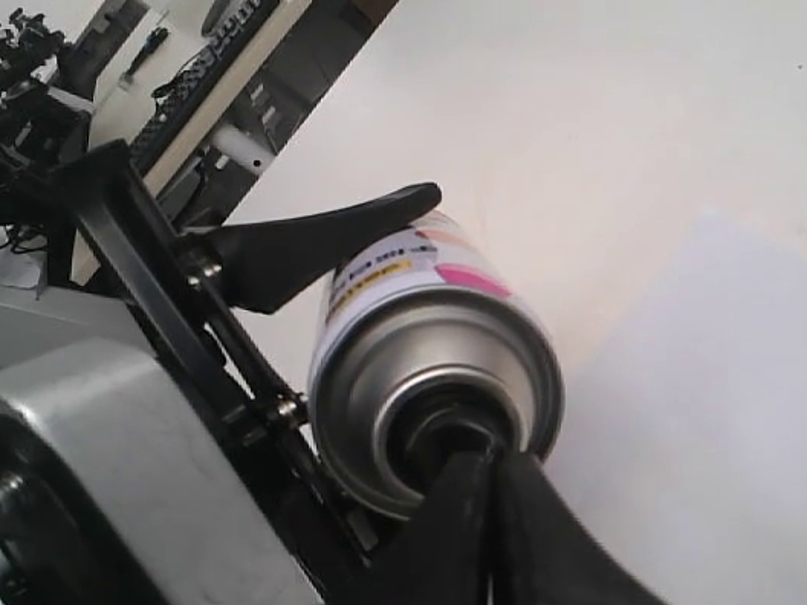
[INFO] forward reach from the gripper tips to the paper located at (763, 451): 0.172 meters.
